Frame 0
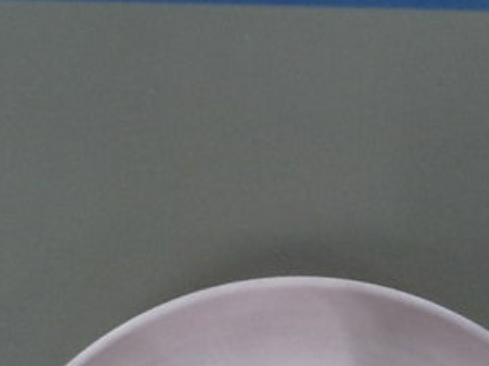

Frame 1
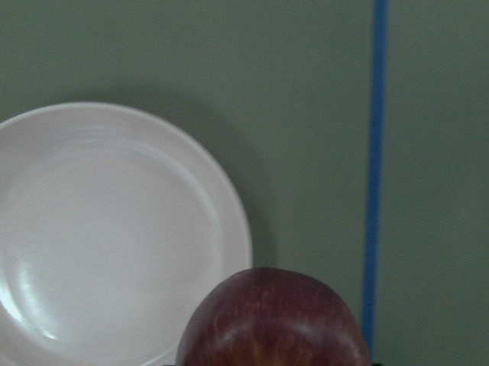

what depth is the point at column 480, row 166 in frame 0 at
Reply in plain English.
From where the picture was taken, the point at column 480, row 166 in frame 0 is about 9.1 inches away.

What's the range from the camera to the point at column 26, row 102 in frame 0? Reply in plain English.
Measured from the camera, the point at column 26, row 102 in frame 0 is 9.3 inches away.

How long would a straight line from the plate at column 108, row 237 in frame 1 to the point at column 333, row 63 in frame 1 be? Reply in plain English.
The distance from the plate at column 108, row 237 in frame 1 to the point at column 333, row 63 in frame 1 is 8.6 inches.

